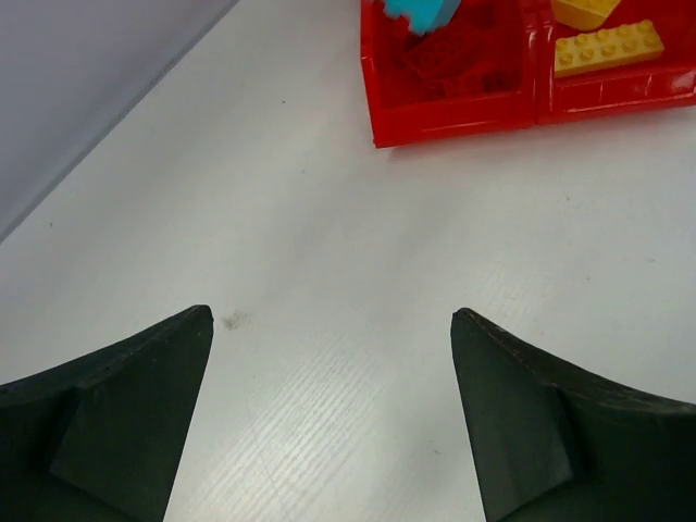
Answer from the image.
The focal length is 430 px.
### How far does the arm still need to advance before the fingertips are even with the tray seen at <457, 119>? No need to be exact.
approximately 8 inches

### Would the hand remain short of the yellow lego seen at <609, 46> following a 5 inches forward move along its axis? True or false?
true

